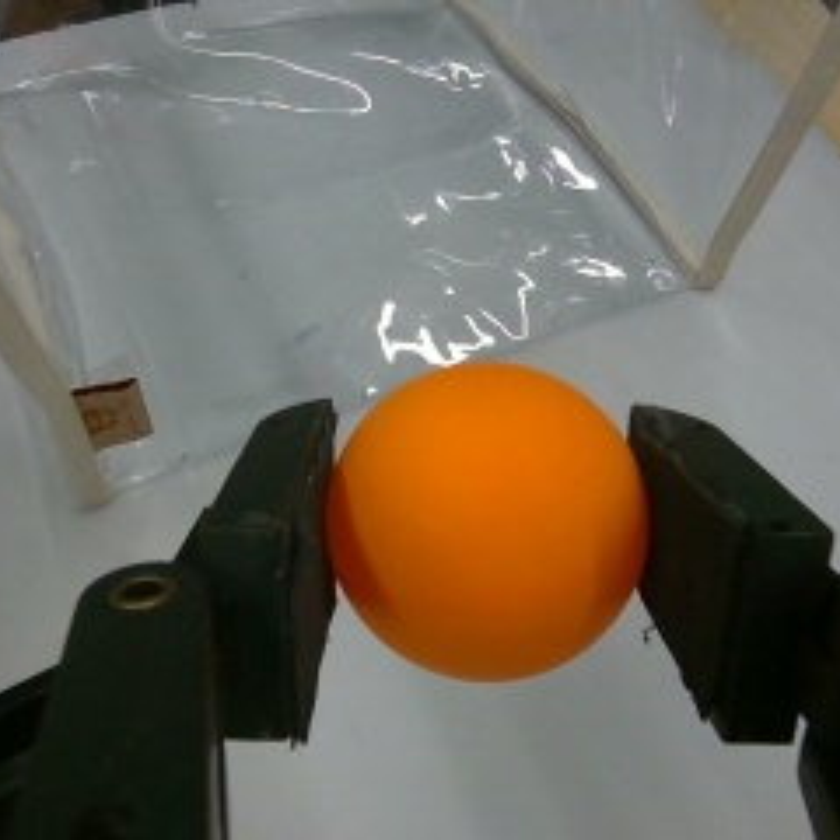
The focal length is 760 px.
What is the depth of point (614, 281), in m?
0.302
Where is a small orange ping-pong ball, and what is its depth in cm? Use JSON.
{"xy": [484, 498], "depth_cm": 8.1}
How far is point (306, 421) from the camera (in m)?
0.095
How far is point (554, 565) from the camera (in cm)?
8.0
